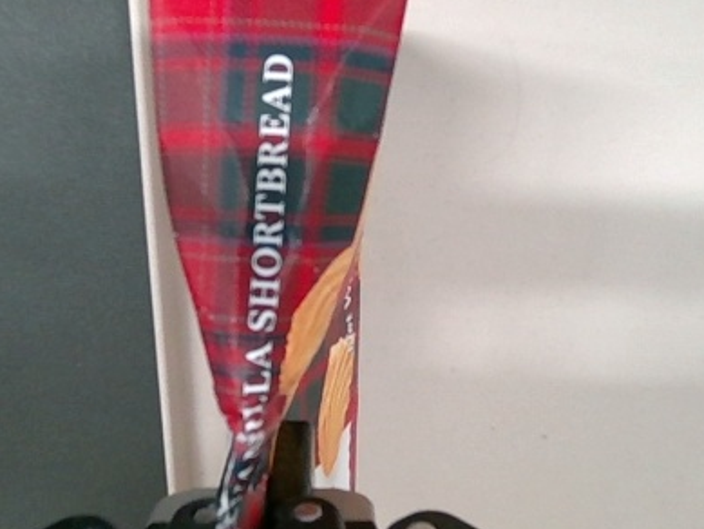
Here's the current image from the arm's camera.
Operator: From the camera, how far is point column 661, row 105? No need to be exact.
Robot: 227 millimeters.
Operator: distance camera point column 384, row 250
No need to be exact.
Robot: 236 millimeters.
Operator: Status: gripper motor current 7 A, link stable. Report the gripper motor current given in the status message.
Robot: 7 A
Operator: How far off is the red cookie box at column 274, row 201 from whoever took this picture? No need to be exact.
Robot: 102 millimeters.
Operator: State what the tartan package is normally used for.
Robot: Holding biscuits
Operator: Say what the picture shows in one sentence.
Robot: The picture shows a tartan-patterned shortbread package at a dark gripper, in front of an off-white surface with a dark grey area beside it.
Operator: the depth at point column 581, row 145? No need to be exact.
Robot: 230 millimeters.
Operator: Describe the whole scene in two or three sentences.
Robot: A red and dark green tartan package with the white words "VANILLA SHORTBREAD" is pinched and twisted at its lower end, where dark gripper parts are visible. Pictures of golden biscuits appear on its side. Behind it are a plain off-white surface and a dark grey area on the left.
